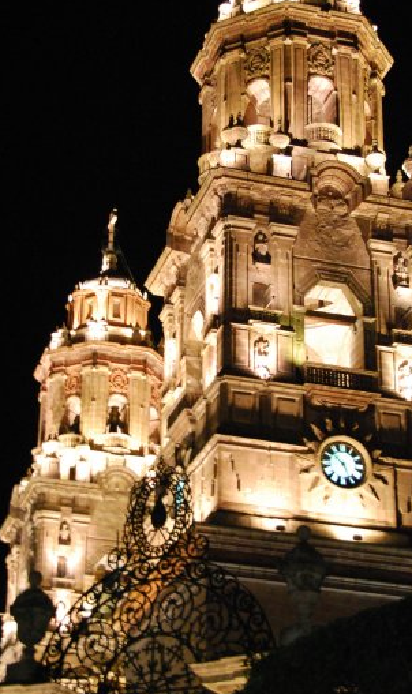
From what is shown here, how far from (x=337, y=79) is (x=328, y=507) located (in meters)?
15.8

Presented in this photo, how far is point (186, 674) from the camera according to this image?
1763 centimetres

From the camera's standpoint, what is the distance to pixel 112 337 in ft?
207

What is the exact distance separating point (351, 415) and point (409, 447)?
2.09 metres

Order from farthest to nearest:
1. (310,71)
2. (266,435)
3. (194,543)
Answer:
(310,71), (266,435), (194,543)

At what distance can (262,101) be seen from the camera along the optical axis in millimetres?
53990

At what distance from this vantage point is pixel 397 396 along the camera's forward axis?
156ft

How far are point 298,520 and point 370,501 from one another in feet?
8.95

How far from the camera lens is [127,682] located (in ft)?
59.1

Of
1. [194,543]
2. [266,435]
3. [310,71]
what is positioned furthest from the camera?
[310,71]

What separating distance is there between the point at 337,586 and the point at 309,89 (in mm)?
18587

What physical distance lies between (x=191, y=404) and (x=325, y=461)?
502cm

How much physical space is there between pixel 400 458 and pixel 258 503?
506 cm

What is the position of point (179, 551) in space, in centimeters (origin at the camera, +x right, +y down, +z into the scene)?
(-33, 257, 1954)

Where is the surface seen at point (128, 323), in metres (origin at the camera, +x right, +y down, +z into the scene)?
(-3.18, -0.96, 64.05)

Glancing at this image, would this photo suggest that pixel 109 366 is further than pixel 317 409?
Yes

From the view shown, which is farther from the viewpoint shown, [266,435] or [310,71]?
[310,71]

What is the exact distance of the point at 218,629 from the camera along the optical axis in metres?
17.7

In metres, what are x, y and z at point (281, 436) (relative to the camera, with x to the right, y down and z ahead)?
(2.19, 2.61, 45.06)

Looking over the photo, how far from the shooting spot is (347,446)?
45569 mm

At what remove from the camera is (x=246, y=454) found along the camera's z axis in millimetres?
44439

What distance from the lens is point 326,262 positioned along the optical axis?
49017 millimetres

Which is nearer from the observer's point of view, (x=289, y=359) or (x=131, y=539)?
(x=131, y=539)
